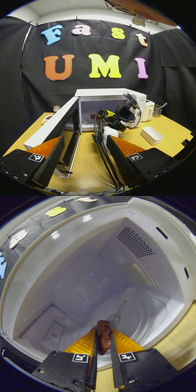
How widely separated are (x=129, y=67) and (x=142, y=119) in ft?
2.229

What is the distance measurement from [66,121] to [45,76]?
0.700 meters

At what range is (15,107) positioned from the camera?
526mm

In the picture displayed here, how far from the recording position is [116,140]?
126mm

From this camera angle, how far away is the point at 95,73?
84.3 centimetres

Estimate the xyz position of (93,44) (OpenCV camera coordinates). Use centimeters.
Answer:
(-2.7, -66.1, 78.6)

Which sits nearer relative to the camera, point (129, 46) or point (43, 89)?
point (43, 89)

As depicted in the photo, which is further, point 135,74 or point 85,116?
point 135,74

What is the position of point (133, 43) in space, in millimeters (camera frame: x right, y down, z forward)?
(489, -797, 852)

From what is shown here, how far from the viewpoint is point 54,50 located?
68.2 centimetres

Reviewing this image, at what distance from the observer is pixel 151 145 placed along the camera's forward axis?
1.030 feet

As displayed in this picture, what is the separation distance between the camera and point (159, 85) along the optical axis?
0.989 meters

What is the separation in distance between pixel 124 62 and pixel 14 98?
1.227 metres

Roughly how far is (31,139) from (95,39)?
3.543 feet

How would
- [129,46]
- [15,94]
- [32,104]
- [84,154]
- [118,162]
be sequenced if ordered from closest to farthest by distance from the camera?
[118,162] < [84,154] < [15,94] < [32,104] < [129,46]

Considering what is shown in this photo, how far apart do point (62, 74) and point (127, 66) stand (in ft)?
2.334

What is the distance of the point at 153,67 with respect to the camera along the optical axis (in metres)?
0.942

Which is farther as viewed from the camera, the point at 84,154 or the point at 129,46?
the point at 129,46

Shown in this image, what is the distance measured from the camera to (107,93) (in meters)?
0.475

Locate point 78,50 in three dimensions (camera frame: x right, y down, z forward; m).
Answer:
(-0.178, -0.569, 0.760)

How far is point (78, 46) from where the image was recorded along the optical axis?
2.453ft

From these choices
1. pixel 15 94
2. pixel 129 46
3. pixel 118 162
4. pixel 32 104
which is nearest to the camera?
pixel 118 162

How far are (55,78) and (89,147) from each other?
0.717m
